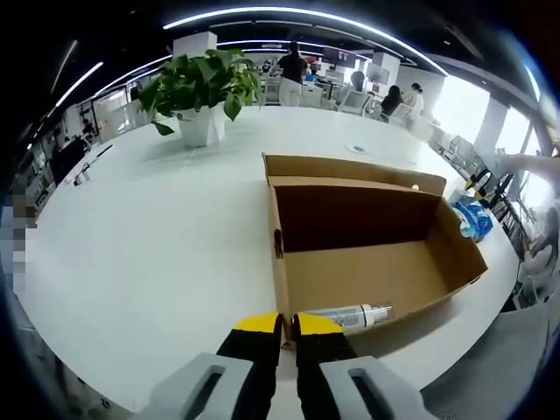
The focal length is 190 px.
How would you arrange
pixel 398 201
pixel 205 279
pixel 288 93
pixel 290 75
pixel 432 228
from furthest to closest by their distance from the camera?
1. pixel 288 93
2. pixel 290 75
3. pixel 432 228
4. pixel 398 201
5. pixel 205 279

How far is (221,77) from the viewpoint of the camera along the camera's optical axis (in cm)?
31.0

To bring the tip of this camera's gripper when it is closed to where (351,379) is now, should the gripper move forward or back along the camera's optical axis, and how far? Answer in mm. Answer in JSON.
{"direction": "back", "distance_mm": 79}

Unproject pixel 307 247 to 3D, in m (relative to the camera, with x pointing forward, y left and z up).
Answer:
(0.255, -0.026, -0.026)

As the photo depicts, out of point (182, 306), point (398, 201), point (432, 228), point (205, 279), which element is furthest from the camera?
point (432, 228)

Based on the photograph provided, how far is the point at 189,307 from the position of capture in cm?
18.4

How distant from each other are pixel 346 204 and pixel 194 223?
0.231 metres

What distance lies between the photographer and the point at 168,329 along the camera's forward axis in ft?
0.526

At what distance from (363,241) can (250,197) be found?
0.674ft

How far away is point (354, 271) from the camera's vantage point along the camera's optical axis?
0.235 metres

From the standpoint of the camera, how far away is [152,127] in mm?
670

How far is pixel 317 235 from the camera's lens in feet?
0.820

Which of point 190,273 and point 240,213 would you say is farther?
point 240,213

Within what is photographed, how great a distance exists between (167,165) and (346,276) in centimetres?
48.4

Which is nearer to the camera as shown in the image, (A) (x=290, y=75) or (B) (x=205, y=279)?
(B) (x=205, y=279)

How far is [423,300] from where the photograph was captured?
0.204 m

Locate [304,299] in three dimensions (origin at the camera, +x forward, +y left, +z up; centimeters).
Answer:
(20.5, -1.8, -8.3)

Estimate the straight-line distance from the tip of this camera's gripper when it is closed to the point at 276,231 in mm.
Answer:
58

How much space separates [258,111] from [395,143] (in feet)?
2.143

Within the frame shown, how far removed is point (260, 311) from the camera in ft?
0.638

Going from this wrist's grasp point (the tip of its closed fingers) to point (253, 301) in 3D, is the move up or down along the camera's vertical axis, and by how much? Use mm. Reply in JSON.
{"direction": "down", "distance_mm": 35}

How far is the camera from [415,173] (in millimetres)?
308

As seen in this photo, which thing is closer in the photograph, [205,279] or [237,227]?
[205,279]

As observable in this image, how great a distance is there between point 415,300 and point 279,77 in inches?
118.88

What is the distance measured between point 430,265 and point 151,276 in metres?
0.440

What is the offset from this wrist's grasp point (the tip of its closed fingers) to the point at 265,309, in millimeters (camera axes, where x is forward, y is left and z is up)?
(72, 24, -42)

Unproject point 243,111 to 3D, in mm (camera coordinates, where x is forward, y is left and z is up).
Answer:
(751, 221, 571)
